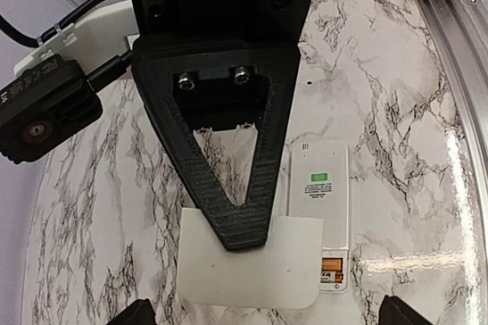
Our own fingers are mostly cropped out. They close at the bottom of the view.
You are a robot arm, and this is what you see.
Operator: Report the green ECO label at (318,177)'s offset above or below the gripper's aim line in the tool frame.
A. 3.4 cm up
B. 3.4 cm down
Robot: B
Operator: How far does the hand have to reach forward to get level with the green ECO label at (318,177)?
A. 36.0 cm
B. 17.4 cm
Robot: B
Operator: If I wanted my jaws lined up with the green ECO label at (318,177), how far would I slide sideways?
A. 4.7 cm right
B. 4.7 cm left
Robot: A
